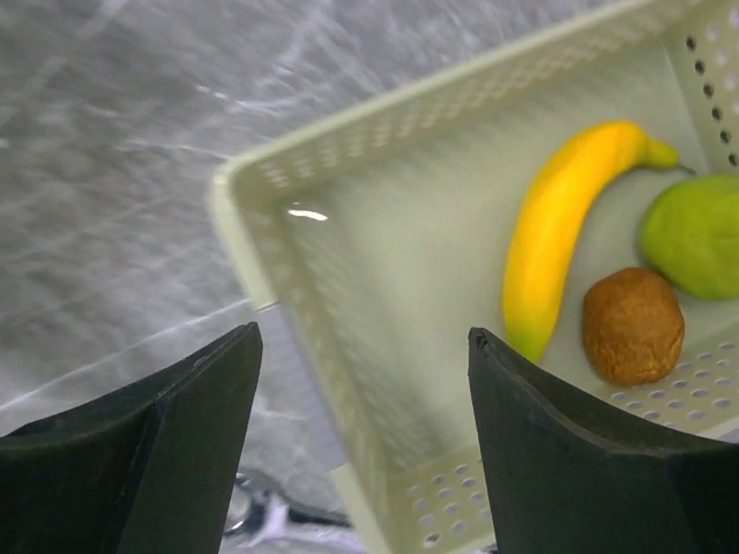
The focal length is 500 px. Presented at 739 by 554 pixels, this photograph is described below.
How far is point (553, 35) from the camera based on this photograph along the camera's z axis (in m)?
0.222

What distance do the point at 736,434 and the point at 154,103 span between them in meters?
0.424

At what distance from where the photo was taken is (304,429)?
1.021 feet

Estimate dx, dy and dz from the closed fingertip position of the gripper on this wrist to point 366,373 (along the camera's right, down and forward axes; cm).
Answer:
(0.1, 4.1, 15.9)

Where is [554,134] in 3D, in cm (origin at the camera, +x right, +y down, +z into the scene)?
(11.5, -8.8, 30.7)

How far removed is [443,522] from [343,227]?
171 mm

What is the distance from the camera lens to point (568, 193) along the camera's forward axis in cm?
27.2

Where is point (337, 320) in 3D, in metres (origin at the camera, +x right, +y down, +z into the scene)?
(-0.019, 0.026, 0.306)

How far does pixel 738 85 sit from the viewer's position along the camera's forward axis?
0.273 m

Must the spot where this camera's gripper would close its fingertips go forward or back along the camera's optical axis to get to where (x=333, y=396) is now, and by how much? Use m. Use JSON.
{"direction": "forward", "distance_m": 0.096}

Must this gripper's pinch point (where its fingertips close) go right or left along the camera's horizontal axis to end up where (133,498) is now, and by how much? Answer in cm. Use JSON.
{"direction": "left", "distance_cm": 3.3}

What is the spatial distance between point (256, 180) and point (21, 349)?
186mm

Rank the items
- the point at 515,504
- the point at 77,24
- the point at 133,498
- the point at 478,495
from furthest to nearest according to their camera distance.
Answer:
the point at 77,24
the point at 478,495
the point at 515,504
the point at 133,498

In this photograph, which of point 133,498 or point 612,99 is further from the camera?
point 612,99

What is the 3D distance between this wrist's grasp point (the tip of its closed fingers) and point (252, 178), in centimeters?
12.1

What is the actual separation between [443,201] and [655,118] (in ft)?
0.476

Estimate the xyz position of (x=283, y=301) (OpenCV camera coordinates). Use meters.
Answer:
(-0.039, 0.011, 0.230)

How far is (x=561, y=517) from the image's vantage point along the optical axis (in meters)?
0.072

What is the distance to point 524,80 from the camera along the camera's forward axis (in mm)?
273

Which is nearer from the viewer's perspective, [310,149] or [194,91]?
[310,149]

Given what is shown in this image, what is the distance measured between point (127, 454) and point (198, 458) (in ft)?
0.098

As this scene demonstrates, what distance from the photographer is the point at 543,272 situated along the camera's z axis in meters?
0.276

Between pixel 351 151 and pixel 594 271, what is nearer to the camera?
pixel 351 151

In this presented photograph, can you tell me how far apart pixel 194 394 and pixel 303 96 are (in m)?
0.239

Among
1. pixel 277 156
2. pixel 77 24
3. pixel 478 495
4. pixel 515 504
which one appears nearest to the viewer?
pixel 515 504

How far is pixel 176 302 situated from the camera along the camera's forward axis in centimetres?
30.3

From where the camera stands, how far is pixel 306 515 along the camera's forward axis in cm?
31.3
